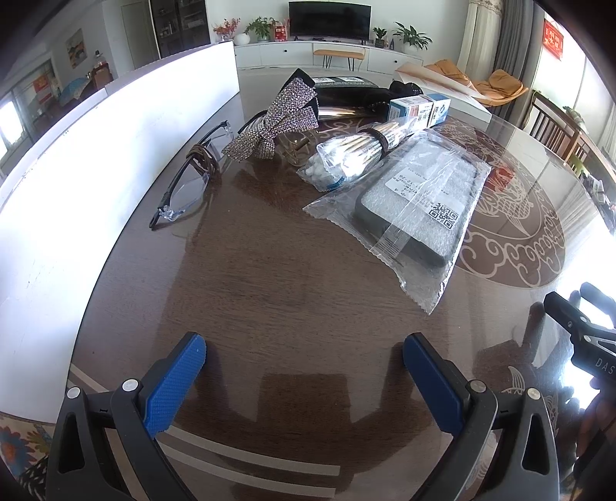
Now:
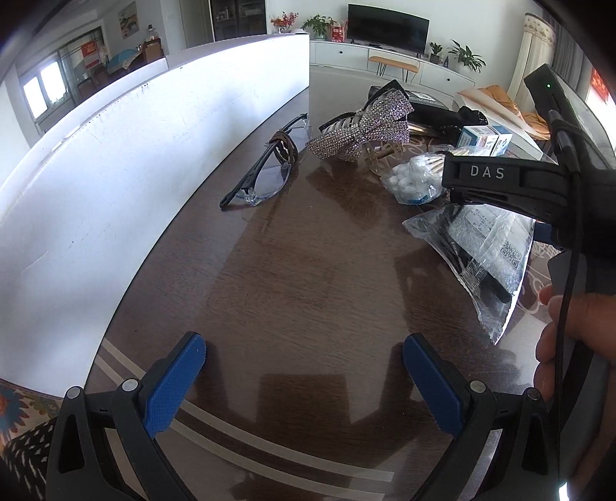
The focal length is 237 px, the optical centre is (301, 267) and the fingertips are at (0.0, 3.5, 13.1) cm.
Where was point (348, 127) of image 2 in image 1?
[256, 126]
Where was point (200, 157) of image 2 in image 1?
[129, 184]
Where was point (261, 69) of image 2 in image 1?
[182, 86]
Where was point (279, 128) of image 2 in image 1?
[197, 140]
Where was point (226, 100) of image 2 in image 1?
[147, 123]
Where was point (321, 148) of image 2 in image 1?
[236, 152]
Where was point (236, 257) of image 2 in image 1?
[165, 271]
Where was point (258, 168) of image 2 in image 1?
[172, 186]
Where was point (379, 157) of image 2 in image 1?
[297, 149]
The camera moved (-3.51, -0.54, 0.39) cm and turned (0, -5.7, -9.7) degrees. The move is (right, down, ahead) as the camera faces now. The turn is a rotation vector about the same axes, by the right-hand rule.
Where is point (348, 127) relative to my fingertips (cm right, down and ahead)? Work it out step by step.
In image 1: (256, 126)
Lens distortion: too large to triangulate
Depth ~ 15.3 cm
Right of the camera ~ 3.5 cm
Down from the camera ~ -10.5 cm
From the fingertips = (right, down, depth) - fingertips = (3.5, -10.5, 15.3) - (0.0, 3.5, 13.1) = (3.5, -14.0, 2.2) cm
Would the fingertips close on that exact spot? no
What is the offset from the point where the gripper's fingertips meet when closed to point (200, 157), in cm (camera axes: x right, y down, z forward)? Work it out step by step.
In image 1: (129, 184)
Lens distortion: too large to triangulate
Depth ~ 16.4 cm
Right of the camera ~ -8.1 cm
Down from the camera ~ -8.8 cm
From the fingertips = (right, down, depth) - fingertips = (-8.1, -8.8, 16.4) - (0.0, 3.5, 13.1) = (-8.1, -12.3, 3.3) cm
Would the fingertips close on that exact spot? no
